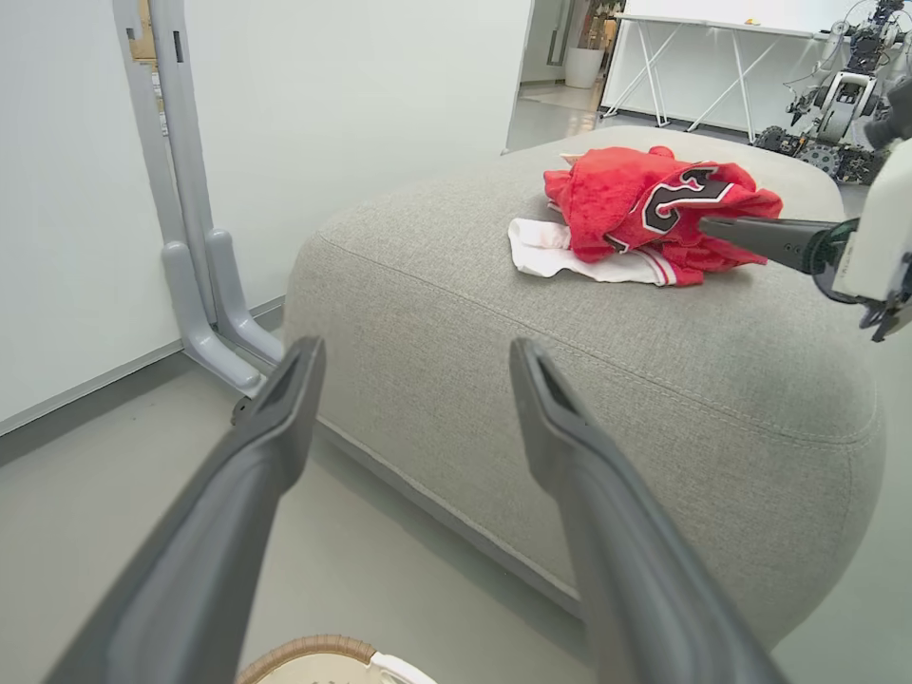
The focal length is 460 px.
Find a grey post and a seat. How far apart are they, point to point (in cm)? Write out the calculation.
Grey post: at (195, 237), depth ~ 67.7 cm
Seat: at (602, 379), depth ~ 33.7 cm
Gap in the image plane ~ 48.5 cm
Depth gap = 67.7 - 33.7 = 34.0 cm
Straight-line distance = sqrt(gap in the image plane**2 + depth gap**2) = sqrt(48.5**2 + 34.0**2) = 59.2 cm
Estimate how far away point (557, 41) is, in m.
4.562
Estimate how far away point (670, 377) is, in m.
0.324
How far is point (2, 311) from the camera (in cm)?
51.2
